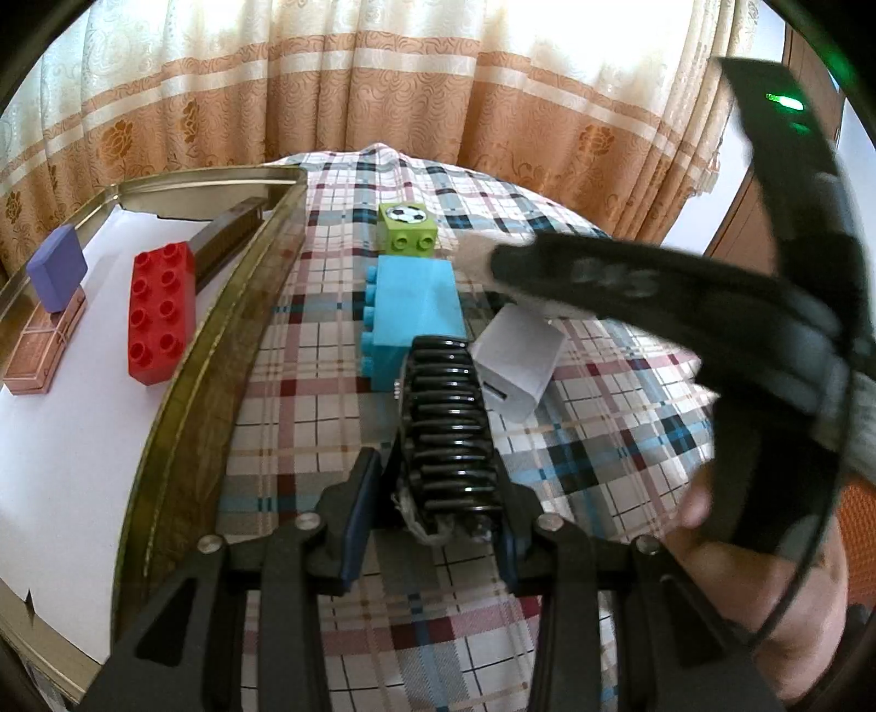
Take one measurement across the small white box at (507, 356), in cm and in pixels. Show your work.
Actual size ~ 3.8 cm
Endpoints: (478, 337), (548, 383)
Apparent size = sqrt((548 - 478)**2 + (383 - 337)**2) = 84 px
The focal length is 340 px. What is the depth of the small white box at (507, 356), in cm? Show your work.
Depth = focal length * actual size / apparent size = 340 * 3.8 / 84 = 15.4 cm
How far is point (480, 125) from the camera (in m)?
0.451
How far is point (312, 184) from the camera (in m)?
0.260
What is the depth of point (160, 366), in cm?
10.7
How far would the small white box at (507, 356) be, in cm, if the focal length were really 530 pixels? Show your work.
Depth = focal length * actual size / apparent size = 530 * 3.8 / 84 = 24.0 cm
